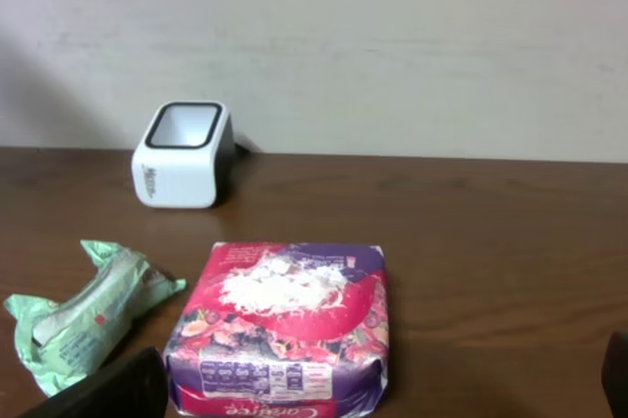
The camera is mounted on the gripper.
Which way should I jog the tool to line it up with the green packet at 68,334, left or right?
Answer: Left.
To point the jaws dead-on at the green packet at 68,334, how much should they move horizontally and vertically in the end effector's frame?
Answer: Left 7.6 inches, down 4.2 inches.
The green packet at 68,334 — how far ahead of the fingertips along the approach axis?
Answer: Approx. 5.6 inches.
